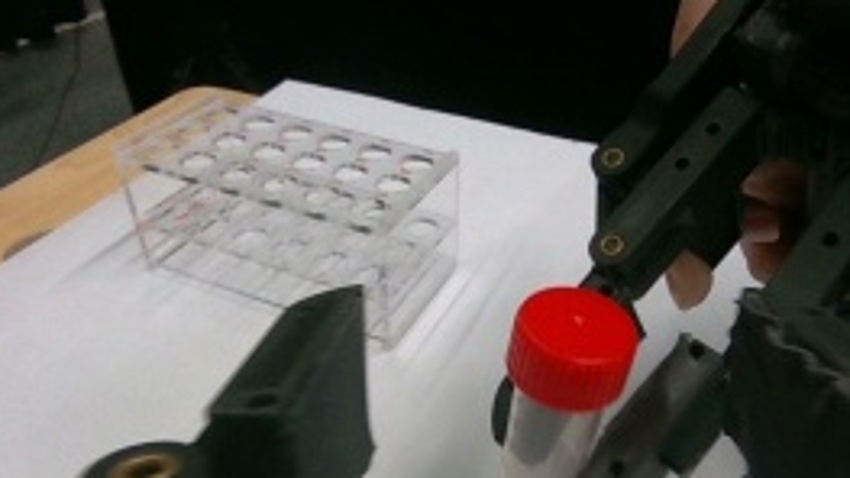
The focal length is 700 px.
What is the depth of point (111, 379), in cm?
32.5
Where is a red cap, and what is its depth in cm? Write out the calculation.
Position in the image: (573, 347)
Edges: (515, 330), (629, 367)
Size in pixels = √((629 - 515)² + (367 - 330)²) = 120 px
True size ≈ 1.9 cm
Distance = focal length × true size / size in pixels = 700 × 1.9 / 120 = 11.1 cm
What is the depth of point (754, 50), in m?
0.16
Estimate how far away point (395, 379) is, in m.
0.34
